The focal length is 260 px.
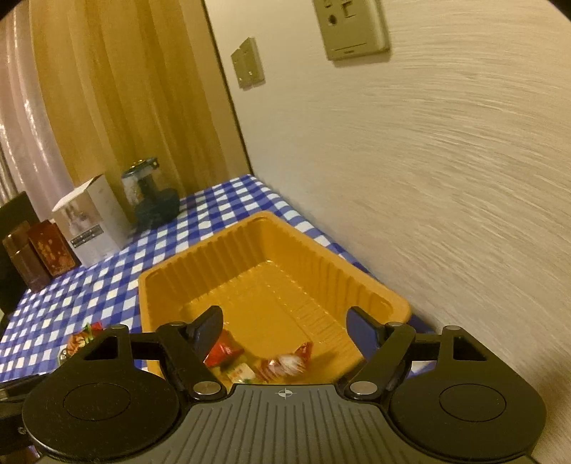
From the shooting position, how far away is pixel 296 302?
0.316m

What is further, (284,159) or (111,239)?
(111,239)

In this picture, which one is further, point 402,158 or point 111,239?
point 111,239

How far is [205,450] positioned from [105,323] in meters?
0.445

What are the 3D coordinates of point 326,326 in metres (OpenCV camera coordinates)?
(0.045, 0.085, 0.275)

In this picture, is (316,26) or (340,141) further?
(340,141)

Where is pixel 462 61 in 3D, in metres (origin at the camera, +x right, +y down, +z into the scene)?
(0.103, -0.107, 0.099)

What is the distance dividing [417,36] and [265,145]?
0.452m

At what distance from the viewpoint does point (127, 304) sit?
0.396 metres

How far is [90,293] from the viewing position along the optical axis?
1.492 ft

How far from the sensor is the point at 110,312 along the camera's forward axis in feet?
1.277

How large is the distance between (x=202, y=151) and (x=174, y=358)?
710 mm

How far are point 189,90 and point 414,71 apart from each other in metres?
0.636

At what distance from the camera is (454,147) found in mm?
140

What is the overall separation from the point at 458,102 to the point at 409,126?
0.052 meters

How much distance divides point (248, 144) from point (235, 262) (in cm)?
43.5

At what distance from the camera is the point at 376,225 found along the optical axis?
0.277 meters

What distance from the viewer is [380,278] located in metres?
0.310

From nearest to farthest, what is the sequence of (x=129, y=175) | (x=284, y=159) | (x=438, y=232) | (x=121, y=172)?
(x=438, y=232) → (x=284, y=159) → (x=129, y=175) → (x=121, y=172)

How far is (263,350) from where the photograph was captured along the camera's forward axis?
10.61 inches

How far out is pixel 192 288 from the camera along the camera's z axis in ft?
1.182

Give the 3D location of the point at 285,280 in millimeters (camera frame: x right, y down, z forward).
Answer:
(2, 45, 352)

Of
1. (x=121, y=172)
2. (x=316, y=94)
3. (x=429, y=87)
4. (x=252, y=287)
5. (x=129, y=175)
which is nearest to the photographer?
(x=429, y=87)
